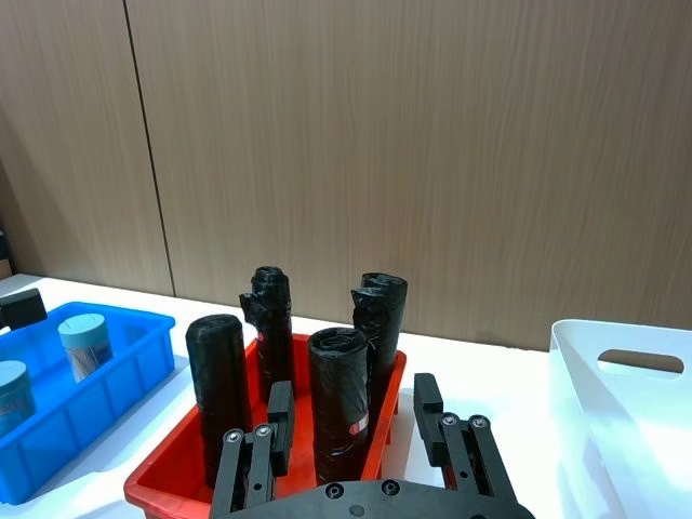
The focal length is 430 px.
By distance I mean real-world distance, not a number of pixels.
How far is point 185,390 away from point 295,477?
0.645ft

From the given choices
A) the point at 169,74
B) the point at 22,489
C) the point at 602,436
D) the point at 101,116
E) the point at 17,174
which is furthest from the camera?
the point at 17,174

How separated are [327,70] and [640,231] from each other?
419mm

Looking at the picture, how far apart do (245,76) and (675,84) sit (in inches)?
19.45

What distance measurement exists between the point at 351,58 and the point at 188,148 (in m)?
0.284

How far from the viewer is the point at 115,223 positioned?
735mm

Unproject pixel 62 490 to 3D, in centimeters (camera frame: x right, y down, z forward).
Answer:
(-25.5, 20.9, 38.2)

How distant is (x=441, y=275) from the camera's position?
22.97 inches

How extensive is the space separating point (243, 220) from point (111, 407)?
31.2 centimetres

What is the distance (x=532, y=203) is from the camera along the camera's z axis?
0.509 metres

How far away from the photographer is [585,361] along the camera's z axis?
17.26 inches

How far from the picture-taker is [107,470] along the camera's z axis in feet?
1.318

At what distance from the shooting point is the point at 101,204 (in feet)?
2.398

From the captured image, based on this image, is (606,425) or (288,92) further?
(288,92)

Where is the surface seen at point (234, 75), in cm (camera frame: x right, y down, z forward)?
(-15.1, -25.4, 58.1)

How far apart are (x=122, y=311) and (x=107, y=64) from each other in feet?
1.231

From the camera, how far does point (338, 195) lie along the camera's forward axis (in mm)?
590

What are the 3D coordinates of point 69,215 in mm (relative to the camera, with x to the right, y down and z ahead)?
(-495, -80, 761)

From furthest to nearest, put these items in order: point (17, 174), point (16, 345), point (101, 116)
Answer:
point (17, 174) > point (101, 116) > point (16, 345)

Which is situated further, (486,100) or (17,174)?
(17,174)

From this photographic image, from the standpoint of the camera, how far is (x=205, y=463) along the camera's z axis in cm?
36.9

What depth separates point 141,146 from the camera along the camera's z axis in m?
0.666

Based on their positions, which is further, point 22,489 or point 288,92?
point 288,92
